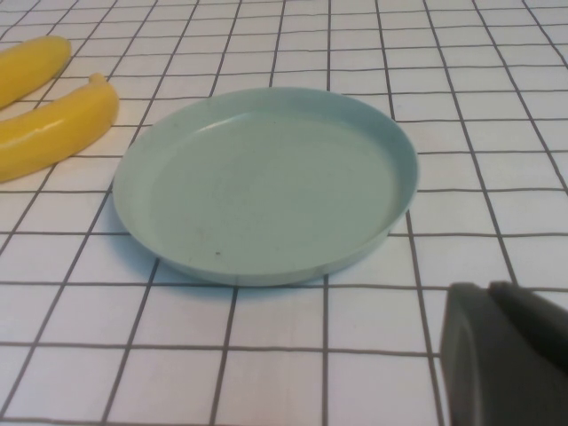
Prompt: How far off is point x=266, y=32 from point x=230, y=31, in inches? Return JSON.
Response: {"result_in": 1.6}

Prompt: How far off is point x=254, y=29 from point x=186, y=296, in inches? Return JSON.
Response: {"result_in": 14.4}

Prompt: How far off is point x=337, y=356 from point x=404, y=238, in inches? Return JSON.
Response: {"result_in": 3.7}

